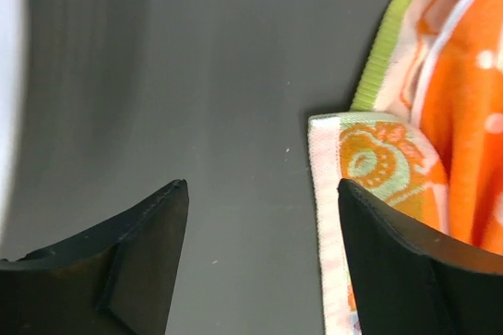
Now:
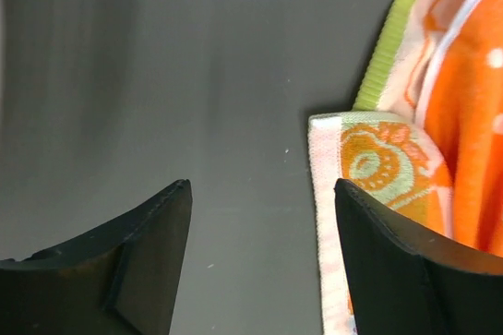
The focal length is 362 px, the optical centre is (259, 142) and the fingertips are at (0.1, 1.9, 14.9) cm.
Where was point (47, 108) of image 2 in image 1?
[61, 108]
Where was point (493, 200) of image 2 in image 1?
[486, 197]
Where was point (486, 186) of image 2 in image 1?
[480, 184]
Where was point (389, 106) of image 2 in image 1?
[385, 107]
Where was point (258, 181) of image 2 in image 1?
[260, 179]
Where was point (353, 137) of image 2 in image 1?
[351, 137]
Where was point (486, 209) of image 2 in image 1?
[480, 206]
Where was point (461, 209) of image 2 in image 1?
[456, 206]
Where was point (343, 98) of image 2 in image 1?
[341, 99]
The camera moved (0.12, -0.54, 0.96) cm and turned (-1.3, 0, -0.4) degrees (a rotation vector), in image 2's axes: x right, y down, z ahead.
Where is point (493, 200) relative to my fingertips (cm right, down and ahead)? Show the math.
Same point in image 1: (486, 197)
Lens distortion: small
Corrected for the turn = (486, 197) rotated by (1.3, 0, 0.4) degrees = (485, 190)
Shift in y = 190 - 200 = -10 px
Pixels from centre = 190 - 142 = 48 px
Depth = (focal length × move down - pixels from centre × move ahead) / shift = (362 × (-0.54) - 48 × 0.96) / (-10) = (-195.48 - 46.08) / (-10) = -241.56 / (-10) = 24.2 cm
Right of the camera ≈ 15.9 cm
Down from the camera ≈ 3.9 cm
From the fingertips = (right, down, depth) - fingertips = (15.9, 3.9, 24.2) - (0.1, 1.9, 14.9) = (15.8, 2.0, 9.3) cm
Would the fingertips close on that exact spot? no
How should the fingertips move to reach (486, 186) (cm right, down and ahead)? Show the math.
Same point in image 1: (480, 184)
Lens distortion: small
Corrected for the turn = (480, 184) rotated by (1.3, 0, 0.4) degrees = (479, 177)
Shift in y = 177 - 186 = -9 px, too small to triangulate
Depth by eye ≈ 24.6 cm
Right of the camera ≈ 15.7 cm
Down from the camera ≈ 3.0 cm
From the fingertips = (right, down, depth) - fingertips = (15.7, 3.0, 24.6) - (0.1, 1.9, 14.9) = (15.6, 1.1, 9.7) cm
Would the fingertips close on that exact spot? no
